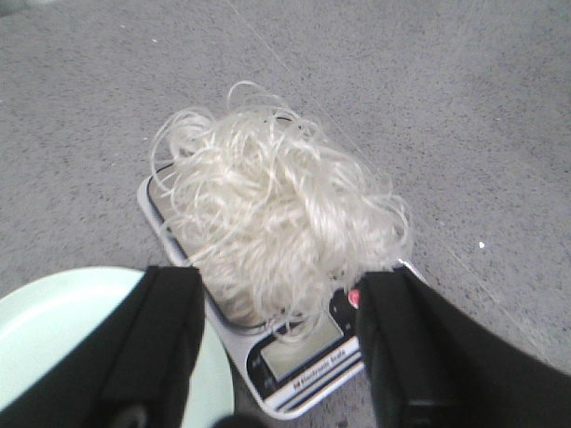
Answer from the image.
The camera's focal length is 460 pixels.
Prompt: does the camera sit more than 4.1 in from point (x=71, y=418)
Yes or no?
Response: no

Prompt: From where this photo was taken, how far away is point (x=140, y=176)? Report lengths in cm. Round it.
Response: approx. 38 cm

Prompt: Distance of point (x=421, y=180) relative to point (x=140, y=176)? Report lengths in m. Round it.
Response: approx. 0.25 m

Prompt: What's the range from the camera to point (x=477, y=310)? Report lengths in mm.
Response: approx. 357 mm

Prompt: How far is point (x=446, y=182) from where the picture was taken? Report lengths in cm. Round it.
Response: approx. 42 cm

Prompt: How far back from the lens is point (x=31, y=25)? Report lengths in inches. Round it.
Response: approx. 18 in

